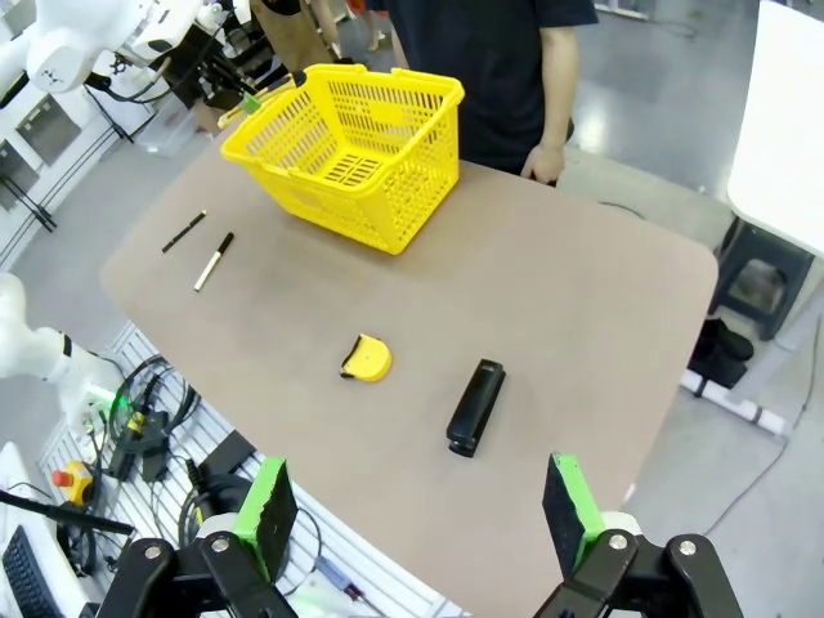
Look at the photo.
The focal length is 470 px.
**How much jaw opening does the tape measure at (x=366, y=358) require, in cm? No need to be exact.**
Around 6 cm, I'd say.

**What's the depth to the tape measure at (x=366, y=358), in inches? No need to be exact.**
Somewhere near 25 in.

